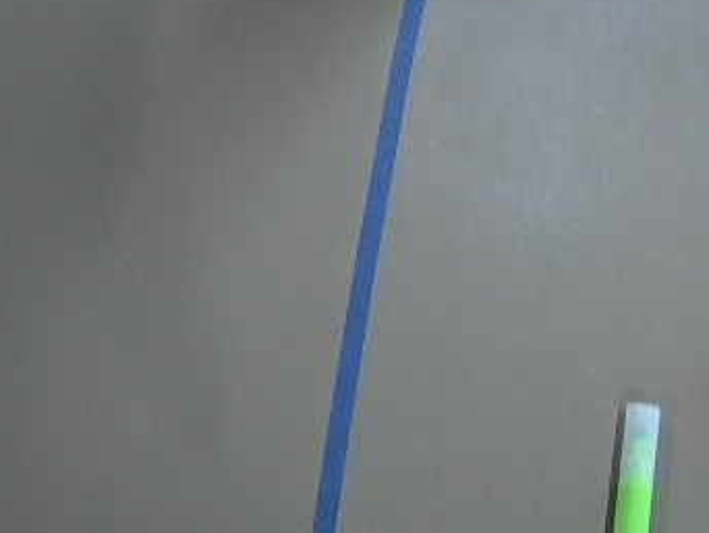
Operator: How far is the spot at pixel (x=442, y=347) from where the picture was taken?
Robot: 445 millimeters.
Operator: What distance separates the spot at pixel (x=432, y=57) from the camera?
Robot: 478 millimeters.
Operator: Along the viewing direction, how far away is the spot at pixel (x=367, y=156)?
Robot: 461 millimeters.
